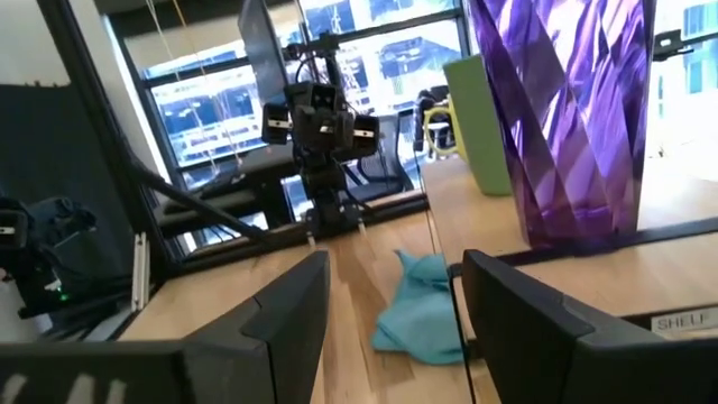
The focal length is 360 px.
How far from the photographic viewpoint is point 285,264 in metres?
0.692

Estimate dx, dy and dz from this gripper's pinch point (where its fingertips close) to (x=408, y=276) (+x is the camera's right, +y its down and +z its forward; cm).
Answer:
(5.0, 8.3, 39.5)

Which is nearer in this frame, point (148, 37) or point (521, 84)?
point (521, 84)

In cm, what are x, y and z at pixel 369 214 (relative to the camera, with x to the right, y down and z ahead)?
(1.0, 2.7, 81.7)

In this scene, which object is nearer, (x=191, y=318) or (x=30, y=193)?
(x=191, y=318)

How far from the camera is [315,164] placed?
724mm

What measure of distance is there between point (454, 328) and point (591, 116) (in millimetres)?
251

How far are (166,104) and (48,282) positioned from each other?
3340mm

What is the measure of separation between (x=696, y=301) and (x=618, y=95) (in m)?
0.095

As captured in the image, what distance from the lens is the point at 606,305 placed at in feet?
0.525

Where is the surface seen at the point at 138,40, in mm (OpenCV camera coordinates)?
(-2133, -1522, 3389)

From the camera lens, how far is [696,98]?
11.225 feet

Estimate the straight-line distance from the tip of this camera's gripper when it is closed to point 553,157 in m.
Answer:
0.122

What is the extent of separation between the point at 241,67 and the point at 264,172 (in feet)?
9.302

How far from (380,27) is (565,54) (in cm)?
390.4

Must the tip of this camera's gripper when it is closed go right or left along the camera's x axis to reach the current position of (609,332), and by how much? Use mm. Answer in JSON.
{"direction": "right", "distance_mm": 30}

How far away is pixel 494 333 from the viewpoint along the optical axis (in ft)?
0.281

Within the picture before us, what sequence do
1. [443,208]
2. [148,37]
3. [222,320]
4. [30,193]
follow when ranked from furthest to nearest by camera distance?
[148,37], [30,193], [443,208], [222,320]

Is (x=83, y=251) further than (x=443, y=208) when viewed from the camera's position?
Yes

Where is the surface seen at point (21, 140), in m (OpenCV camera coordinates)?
(-2.557, -0.462, 2.684)

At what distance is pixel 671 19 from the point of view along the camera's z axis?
265.4 centimetres

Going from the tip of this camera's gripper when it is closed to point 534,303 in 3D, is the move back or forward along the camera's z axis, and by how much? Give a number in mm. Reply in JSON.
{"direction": "back", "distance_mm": 38}

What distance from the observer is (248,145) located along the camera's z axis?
374.5 cm

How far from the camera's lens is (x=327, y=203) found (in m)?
0.771

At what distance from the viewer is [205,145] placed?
3742mm

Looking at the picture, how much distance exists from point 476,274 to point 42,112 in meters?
3.774

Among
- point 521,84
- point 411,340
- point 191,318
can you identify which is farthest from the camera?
point 191,318
